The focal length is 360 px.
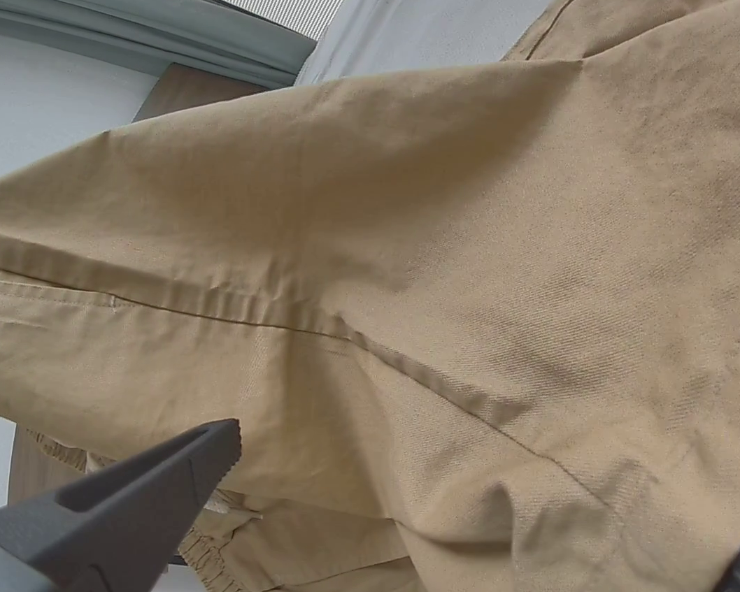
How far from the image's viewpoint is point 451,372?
118 mm

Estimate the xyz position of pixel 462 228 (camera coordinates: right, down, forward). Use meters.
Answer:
(0.035, -0.025, 0.132)

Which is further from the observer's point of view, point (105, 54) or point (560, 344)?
point (105, 54)

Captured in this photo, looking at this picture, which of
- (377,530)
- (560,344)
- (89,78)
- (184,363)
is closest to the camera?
(560,344)

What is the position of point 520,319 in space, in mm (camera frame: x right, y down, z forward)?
(46, 8, 105)

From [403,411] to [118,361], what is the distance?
0.122m

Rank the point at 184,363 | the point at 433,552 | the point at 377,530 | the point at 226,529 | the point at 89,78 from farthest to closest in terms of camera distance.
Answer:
the point at 89,78, the point at 226,529, the point at 377,530, the point at 184,363, the point at 433,552

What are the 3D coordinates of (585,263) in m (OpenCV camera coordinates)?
(0.062, -0.008, 0.093)

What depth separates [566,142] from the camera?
10.4 cm

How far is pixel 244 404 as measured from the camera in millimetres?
154

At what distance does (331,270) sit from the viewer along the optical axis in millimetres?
168

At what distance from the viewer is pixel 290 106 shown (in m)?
0.138

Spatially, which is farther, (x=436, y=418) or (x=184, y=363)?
(x=184, y=363)

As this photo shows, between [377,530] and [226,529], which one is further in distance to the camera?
[226,529]

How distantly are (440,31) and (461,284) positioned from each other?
245 mm

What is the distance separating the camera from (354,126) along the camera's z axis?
0.134 meters

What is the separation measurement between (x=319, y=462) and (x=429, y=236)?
0.361 feet

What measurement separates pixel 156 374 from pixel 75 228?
0.088 meters

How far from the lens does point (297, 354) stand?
0.568 feet

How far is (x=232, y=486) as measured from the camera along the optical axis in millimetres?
148

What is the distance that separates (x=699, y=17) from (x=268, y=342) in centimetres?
21.2

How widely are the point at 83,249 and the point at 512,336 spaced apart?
0.628 ft

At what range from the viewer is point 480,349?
0.114 m
